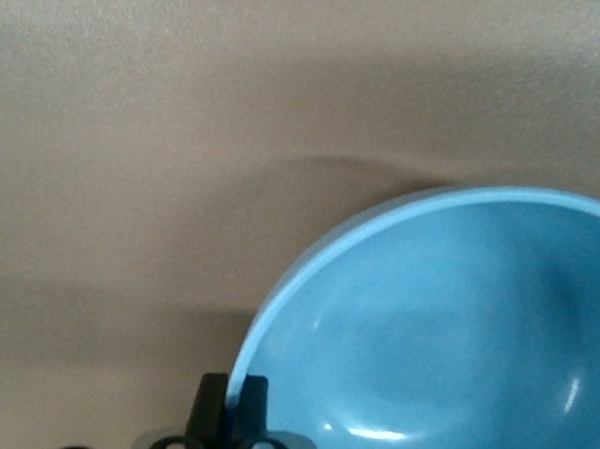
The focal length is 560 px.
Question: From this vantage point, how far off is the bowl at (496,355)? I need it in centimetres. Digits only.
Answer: 19.0

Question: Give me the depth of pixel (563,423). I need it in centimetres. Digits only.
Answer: 18.1

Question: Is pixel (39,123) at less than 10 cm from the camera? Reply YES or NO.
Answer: NO

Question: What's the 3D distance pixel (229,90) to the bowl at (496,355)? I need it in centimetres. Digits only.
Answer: 12.3

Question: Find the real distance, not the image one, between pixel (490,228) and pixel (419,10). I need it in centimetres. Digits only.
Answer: 6.8

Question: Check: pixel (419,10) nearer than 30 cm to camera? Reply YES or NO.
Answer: YES

